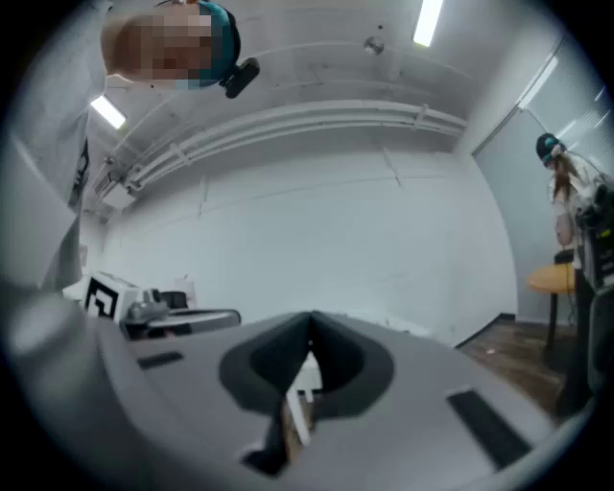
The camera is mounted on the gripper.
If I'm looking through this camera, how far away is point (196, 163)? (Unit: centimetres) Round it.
Point (196, 163) sits about 169 centimetres away.
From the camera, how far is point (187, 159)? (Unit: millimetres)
The camera is 1240 millimetres from point (187, 159).
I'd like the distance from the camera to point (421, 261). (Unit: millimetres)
Roughly 1186 millimetres from the viewpoint.
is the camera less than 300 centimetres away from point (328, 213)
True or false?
True
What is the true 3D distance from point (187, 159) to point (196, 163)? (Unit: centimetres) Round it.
They're about 58 centimetres apart.
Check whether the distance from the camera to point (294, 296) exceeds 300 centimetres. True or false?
False
